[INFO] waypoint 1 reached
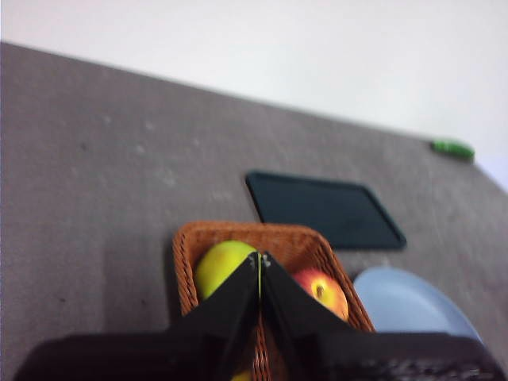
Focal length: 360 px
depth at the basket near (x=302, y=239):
453 mm
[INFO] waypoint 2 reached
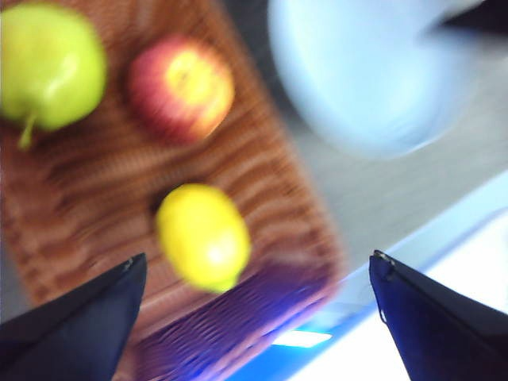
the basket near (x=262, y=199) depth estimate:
307 mm
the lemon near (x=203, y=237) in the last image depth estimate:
231 mm
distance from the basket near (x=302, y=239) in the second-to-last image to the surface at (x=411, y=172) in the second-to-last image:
544 mm
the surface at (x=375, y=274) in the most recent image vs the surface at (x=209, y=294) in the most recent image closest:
The surface at (x=375, y=274) in the most recent image
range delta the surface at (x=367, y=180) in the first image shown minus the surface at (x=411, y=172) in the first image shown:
-121 mm
